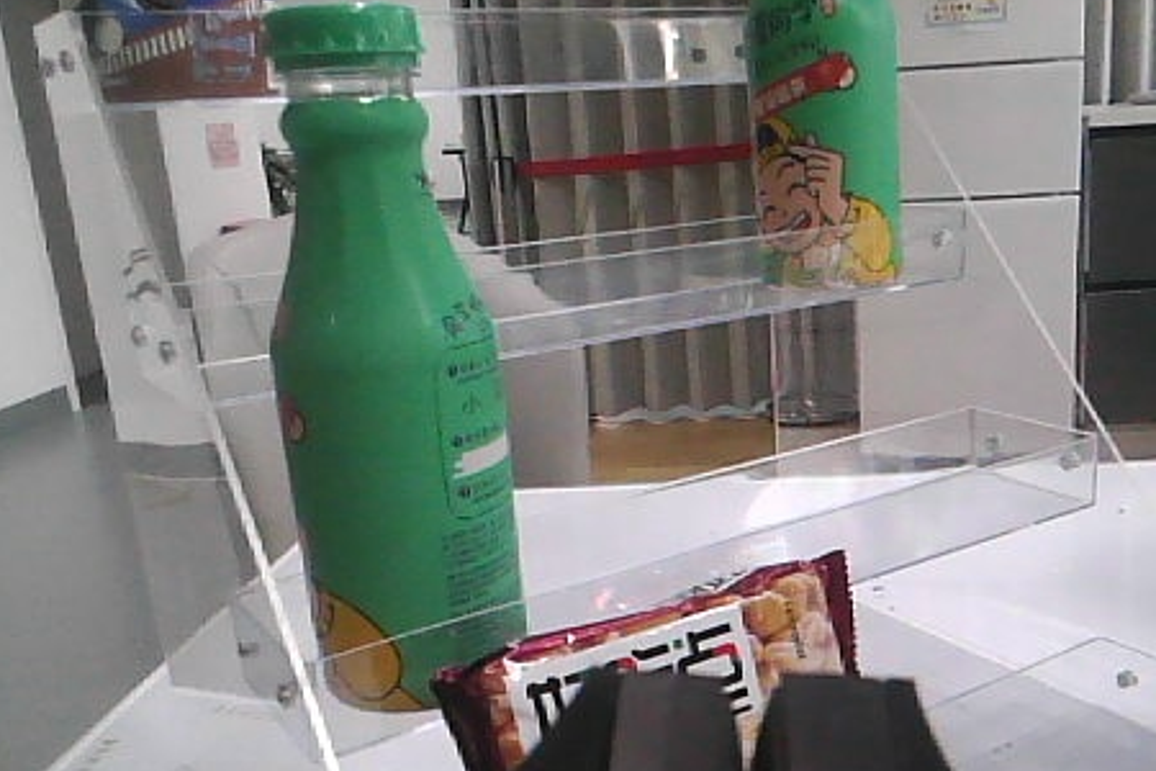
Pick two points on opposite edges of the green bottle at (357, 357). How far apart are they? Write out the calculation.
Real size ≈ 6.3 cm
Edges: (273, 370), (494, 337)
Size in the image = √((494 − 273)² + (370 − 337)²) = 223 px
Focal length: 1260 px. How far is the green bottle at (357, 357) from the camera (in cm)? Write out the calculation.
Distance from the camera = focal length × real size / size in the image = 1260 × 6.3 / 223 = 35.6 cm
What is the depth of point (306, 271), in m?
0.36
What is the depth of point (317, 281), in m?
0.36
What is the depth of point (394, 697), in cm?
38.0
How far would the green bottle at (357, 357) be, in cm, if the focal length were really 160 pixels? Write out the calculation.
Distance from the camera = focal length × real size / size in the image = 160 × 6.3 / 223 = 4.5 cm
